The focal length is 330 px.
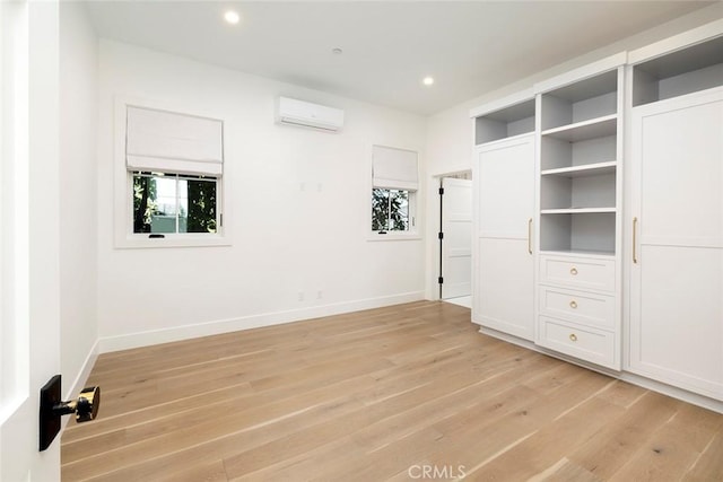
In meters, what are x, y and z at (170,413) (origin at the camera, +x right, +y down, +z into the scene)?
(-1.24, 1.12, 2.15)

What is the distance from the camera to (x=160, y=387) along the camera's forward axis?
8.18 feet

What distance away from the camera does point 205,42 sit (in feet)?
10.6

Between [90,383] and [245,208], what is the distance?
2.10 m

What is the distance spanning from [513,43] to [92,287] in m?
4.50

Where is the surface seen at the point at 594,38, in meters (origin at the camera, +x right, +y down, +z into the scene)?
(2.20, -1.90, 3.13)

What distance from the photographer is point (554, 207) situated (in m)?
3.29

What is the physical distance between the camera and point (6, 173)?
0.47 meters

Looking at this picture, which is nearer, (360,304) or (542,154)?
(542,154)

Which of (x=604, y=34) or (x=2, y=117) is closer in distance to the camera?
(x=2, y=117)

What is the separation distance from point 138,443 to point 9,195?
1.98 m

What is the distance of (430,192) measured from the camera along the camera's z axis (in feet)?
17.6

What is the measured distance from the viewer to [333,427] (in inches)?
79.5

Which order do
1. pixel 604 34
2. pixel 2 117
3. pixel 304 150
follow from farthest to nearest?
pixel 304 150
pixel 604 34
pixel 2 117

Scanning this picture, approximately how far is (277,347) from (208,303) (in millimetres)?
987

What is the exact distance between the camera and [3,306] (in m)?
0.46

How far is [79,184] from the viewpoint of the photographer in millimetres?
2504

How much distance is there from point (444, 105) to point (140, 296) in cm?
456

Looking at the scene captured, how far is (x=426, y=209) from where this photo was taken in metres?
5.41

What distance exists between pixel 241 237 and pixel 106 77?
196 cm

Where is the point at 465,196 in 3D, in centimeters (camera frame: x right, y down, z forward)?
(181, -76, 574)

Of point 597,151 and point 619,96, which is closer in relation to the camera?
point 619,96

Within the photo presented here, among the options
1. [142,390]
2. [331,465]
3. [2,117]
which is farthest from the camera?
[142,390]
